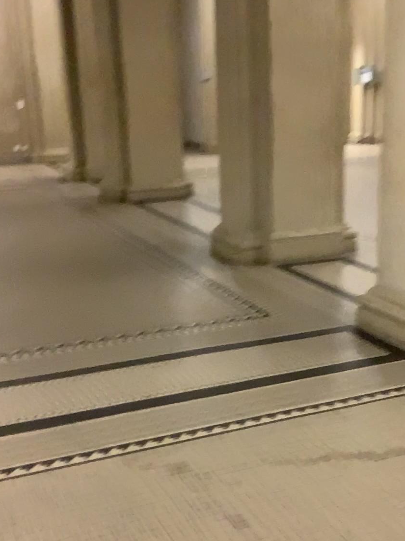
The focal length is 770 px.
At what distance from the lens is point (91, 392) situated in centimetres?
392

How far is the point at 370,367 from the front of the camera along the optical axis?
13.5 feet

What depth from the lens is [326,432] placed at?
11.0 ft

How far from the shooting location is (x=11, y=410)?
3741 mm

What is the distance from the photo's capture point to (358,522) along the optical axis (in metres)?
2.64

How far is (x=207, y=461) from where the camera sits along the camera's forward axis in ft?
10.3

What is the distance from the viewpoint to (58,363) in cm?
435

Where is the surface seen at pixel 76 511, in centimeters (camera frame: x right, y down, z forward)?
(-46, 88, 280)

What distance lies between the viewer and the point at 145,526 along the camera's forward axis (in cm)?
269

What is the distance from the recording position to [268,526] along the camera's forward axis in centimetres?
265
